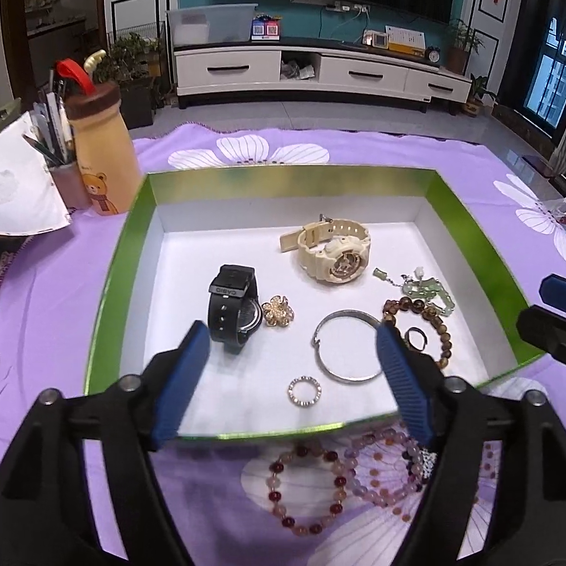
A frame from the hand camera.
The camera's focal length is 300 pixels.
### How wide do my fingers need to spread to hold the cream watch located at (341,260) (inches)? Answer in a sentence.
The true width of the cream watch located at (341,260) is 3.2 in.

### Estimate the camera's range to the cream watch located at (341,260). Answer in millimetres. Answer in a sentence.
The cream watch located at (341,260) appears at a camera distance of 242 mm.

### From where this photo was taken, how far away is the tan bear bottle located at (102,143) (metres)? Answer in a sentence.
The tan bear bottle located at (102,143) sits 0.248 m from the camera.

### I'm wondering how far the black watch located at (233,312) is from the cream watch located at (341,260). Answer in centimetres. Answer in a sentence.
The segment joining the cream watch located at (341,260) and the black watch located at (233,312) has a length of 10.9 cm.

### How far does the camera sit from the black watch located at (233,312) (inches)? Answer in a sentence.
The distance between the lens and the black watch located at (233,312) is 6.6 in.

